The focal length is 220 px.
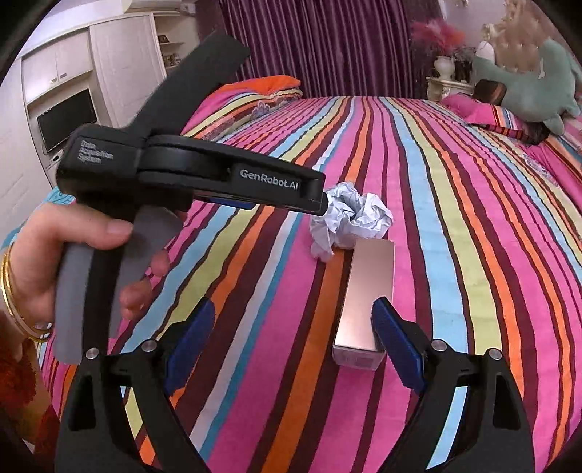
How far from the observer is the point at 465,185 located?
27.7cm

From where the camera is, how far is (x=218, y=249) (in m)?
0.24

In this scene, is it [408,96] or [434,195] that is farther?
[408,96]

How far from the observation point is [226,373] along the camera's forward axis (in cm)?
14.0

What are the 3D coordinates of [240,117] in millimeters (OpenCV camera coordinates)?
(-201, -450, 724)

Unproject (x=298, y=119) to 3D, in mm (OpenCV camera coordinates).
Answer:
(10, -423, 710)

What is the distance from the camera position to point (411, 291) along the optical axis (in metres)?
0.17

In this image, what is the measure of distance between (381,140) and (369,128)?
109mm

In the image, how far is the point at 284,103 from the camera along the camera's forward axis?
1.06 meters

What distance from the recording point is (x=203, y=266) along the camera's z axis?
224mm

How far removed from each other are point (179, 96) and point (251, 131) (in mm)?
679

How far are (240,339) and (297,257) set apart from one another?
0.313 feet

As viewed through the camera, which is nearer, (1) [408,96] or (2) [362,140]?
(2) [362,140]

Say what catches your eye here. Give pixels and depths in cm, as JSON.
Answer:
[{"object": "box", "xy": [367, 302], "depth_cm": 12.6}]

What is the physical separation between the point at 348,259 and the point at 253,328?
10.5 centimetres

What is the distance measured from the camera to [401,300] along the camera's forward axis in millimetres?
171

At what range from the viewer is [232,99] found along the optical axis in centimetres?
70.4
